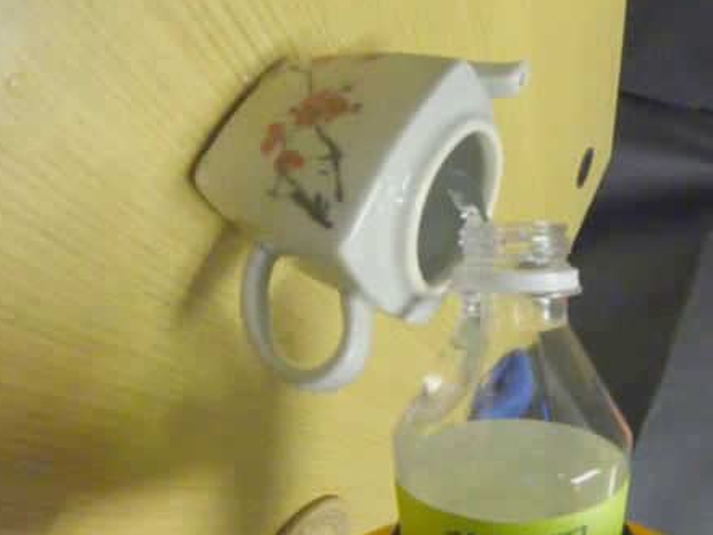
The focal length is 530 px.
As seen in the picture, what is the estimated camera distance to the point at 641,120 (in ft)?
2.847

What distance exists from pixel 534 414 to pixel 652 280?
68.7 cm

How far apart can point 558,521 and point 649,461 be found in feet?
1.894

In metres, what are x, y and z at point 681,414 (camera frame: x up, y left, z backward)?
(-0.218, -0.410, -0.544)

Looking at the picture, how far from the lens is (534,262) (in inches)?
4.32

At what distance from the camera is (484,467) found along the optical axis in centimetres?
9.8

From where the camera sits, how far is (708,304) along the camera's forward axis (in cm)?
61.5

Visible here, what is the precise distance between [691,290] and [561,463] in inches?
27.57

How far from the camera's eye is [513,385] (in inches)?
4.12

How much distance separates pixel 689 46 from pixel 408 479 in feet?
3.282

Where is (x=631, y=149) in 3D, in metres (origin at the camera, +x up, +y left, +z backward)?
(0.263, -0.494, -0.842)

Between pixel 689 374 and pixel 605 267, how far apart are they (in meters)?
0.221

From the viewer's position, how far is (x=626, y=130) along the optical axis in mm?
866

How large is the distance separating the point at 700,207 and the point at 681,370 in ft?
1.167

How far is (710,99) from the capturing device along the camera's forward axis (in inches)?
30.90

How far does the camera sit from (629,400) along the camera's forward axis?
575mm

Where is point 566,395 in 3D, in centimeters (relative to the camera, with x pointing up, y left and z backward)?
(-3.2, -4.4, -10.2)

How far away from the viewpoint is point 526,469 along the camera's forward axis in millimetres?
95
